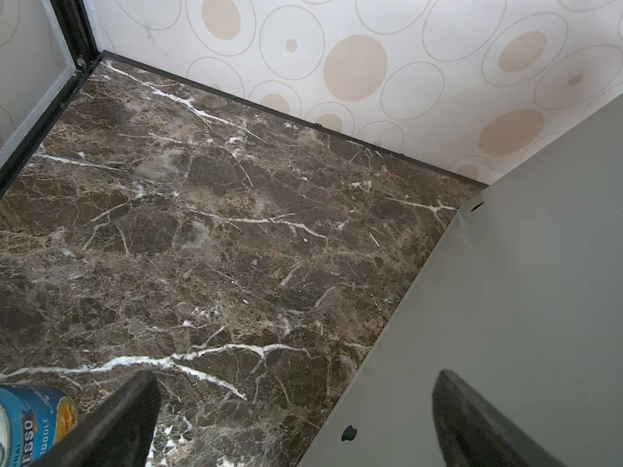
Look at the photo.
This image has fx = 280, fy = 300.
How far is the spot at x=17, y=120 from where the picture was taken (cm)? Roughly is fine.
Approx. 36 cm
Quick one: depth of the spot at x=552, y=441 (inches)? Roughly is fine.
Approx. 6 in
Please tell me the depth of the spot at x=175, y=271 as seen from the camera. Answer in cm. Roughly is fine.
Approx. 32 cm
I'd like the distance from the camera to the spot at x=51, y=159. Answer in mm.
Approx. 324 mm
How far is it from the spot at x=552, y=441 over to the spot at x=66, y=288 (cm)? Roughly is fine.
Approx. 40 cm
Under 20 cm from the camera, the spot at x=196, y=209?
No
